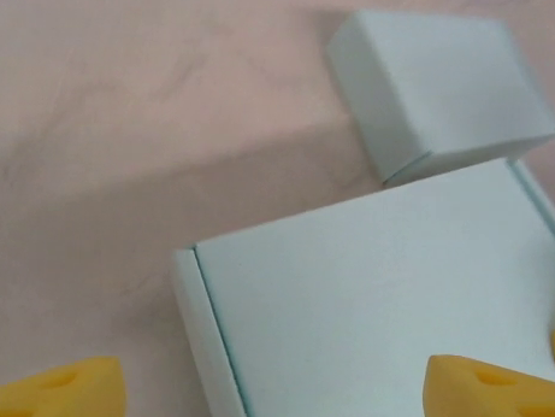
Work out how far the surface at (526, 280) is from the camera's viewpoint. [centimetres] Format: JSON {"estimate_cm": 18.7}
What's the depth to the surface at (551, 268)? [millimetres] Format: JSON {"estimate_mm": 193}
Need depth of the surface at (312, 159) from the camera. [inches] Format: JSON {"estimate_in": 10.9}
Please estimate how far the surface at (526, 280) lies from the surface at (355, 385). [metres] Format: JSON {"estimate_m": 0.087}
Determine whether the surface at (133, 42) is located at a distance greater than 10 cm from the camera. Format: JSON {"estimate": true}
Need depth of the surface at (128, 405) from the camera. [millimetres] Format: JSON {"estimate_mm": 185}
